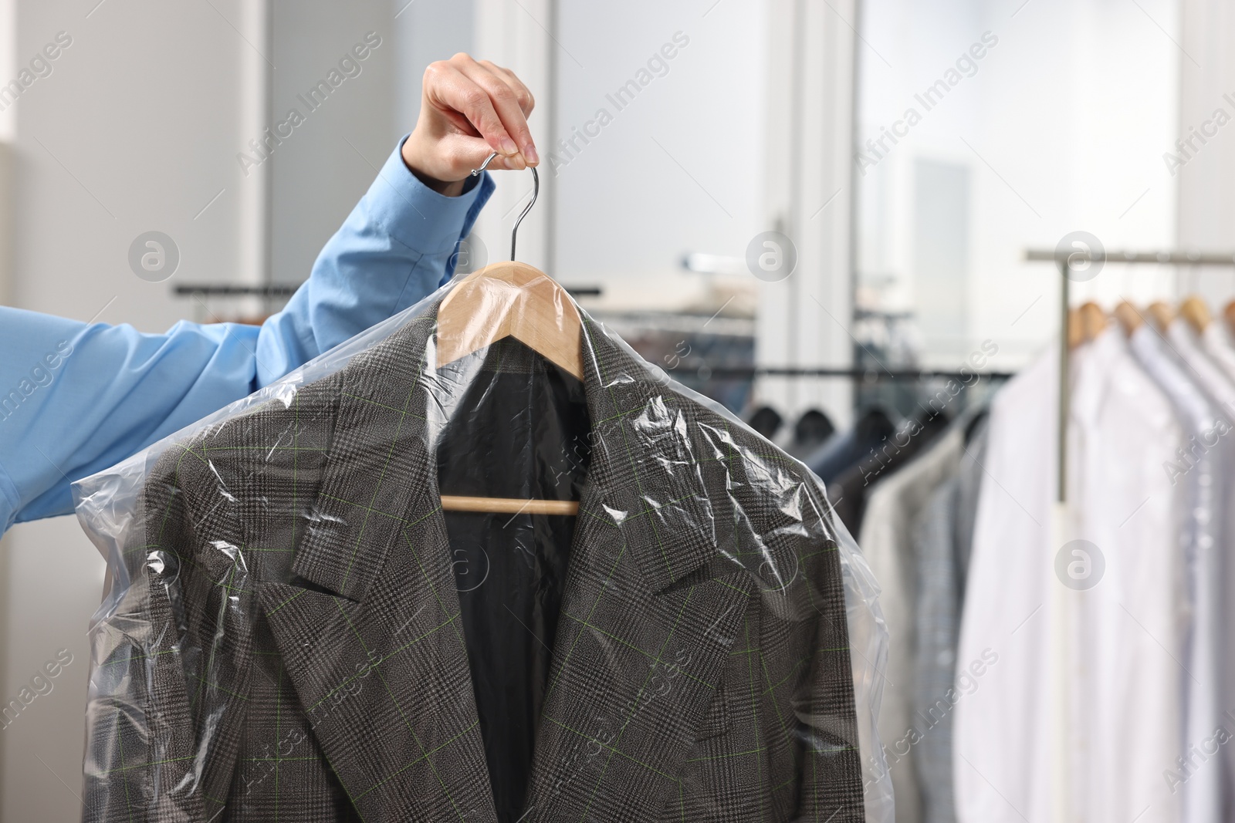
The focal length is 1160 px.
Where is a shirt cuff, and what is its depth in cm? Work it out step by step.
Position in the image: (421, 206)
Opposite edges: (368, 191), (473, 218)
Span in the image = √((473 - 368)² + (218 - 191)²) = 108 px
True span ≈ 7.8 cm
Distance = focal length × true span / span in the image = 1160 × 7.8 / 108 = 83.8 cm
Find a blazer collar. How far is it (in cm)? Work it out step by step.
Position in the image: (423, 406)
Opposite edges: (326, 458), (722, 458)
Span in the image = 722 - 326 = 396 px
True span ≈ 26.5 cm
Distance = focal length × true span / span in the image = 1160 × 26.5 / 396 = 77.6 cm
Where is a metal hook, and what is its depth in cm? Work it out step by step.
Position in the image: (525, 209)
Opposite edges: (495, 152), (512, 261)
Span in the image = √((512 - 495)² + (261 - 152)²) = 110 px
True span ≈ 7.4 cm
Distance = focal length × true span / span in the image = 1160 × 7.4 / 110 = 78.0 cm
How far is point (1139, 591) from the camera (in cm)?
113.8
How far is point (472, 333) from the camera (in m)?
0.780
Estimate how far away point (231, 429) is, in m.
0.743
